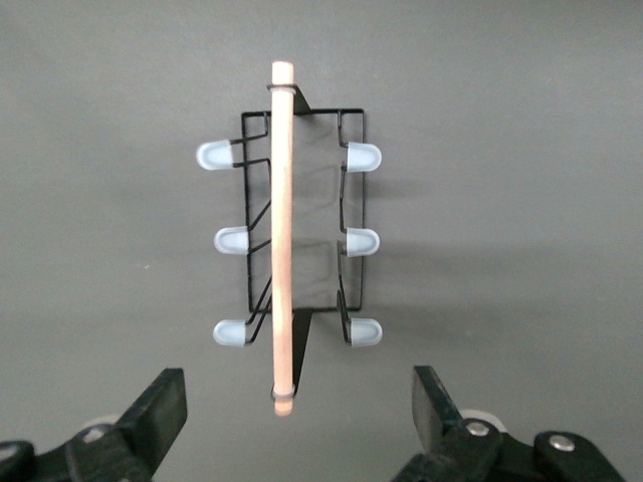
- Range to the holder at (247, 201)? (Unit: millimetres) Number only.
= 441
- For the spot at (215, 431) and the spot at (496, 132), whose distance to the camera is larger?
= spot at (215, 431)
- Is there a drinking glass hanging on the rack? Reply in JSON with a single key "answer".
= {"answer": "no"}
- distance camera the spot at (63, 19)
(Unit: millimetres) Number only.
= 407
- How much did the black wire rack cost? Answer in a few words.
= Can't tell from the photo.
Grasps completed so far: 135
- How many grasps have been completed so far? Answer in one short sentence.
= So far, 135 grasps have been completed.
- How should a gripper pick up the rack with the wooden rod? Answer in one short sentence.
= Close gently around the middle of the wooden rod and lift slowly so the wire prongs don't snag.
